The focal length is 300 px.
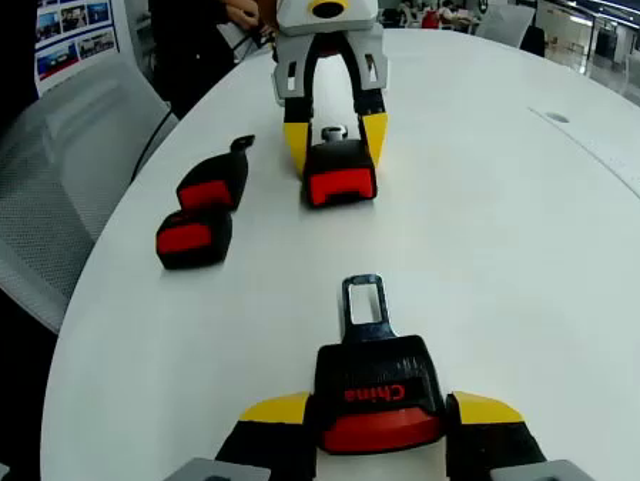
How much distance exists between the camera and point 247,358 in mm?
147

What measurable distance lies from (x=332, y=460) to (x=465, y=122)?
1.229ft

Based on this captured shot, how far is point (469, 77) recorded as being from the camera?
0.490 metres

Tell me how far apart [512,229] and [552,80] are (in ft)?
2.276

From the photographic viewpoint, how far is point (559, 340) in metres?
0.117

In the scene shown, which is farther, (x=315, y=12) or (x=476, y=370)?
(x=315, y=12)

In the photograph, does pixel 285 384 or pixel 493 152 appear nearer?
pixel 285 384

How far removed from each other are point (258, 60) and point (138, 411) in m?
1.068

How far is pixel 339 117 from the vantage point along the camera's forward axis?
368mm

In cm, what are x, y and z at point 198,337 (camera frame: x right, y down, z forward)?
(-7.3, 5.4, 16.1)

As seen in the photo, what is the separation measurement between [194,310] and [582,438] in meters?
0.229

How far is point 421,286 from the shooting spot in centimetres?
16.2

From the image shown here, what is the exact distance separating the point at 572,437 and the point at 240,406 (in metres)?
0.163

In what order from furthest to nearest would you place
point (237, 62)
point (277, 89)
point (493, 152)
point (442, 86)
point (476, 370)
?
point (237, 62)
point (442, 86)
point (493, 152)
point (277, 89)
point (476, 370)

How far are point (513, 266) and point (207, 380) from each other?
0.192 meters

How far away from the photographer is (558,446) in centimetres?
7.9

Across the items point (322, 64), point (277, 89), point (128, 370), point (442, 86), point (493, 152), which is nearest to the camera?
point (128, 370)

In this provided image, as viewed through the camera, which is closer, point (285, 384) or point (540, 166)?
point (285, 384)

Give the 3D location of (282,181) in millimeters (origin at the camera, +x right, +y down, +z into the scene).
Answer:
(-34, -53, 268)

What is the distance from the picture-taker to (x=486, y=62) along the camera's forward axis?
0.612 metres

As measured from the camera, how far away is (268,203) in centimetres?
24.6

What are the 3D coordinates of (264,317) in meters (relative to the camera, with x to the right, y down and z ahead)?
(-0.032, 0.042, 0.164)

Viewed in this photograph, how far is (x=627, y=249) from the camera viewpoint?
5.78 inches
